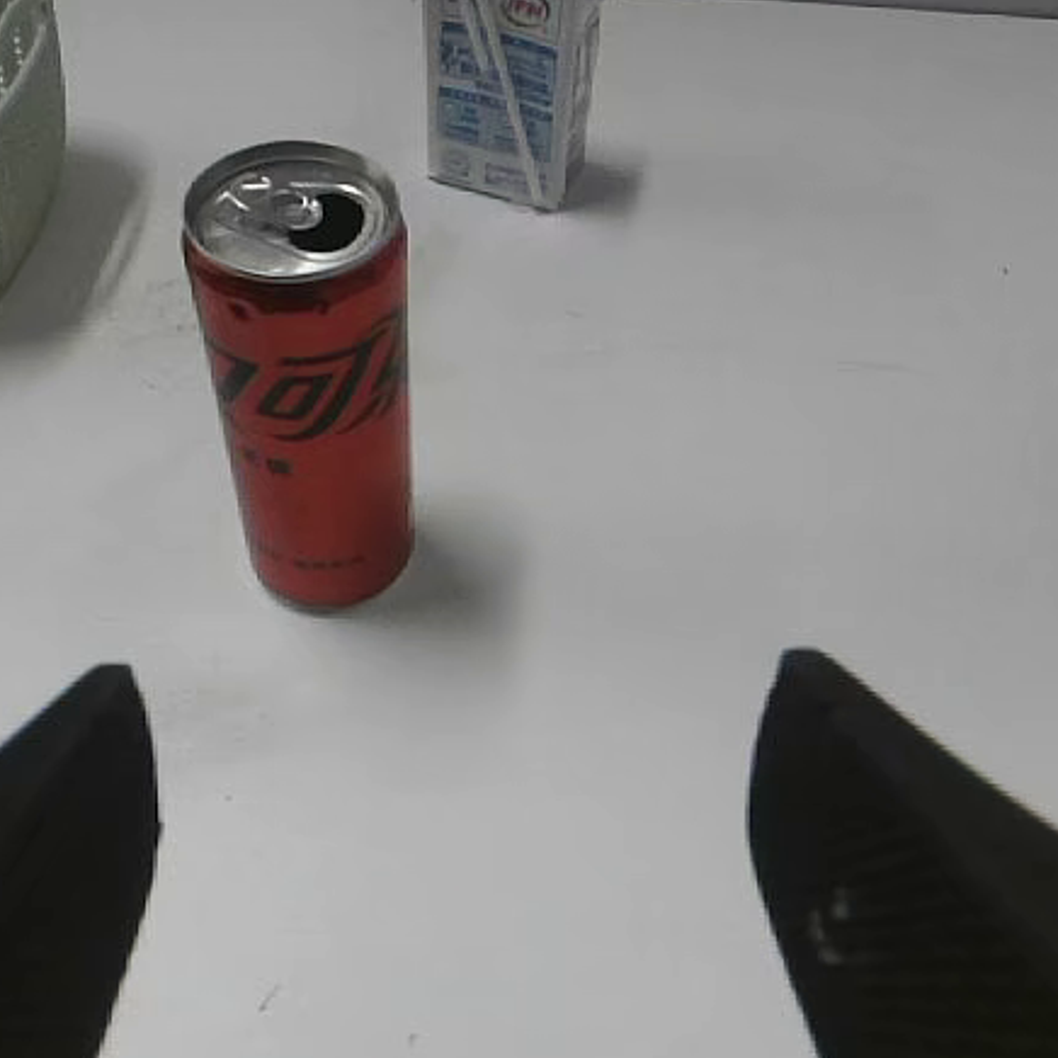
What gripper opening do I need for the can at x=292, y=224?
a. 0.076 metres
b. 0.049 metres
b.

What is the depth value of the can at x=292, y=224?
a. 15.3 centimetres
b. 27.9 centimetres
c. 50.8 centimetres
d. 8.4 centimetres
b.

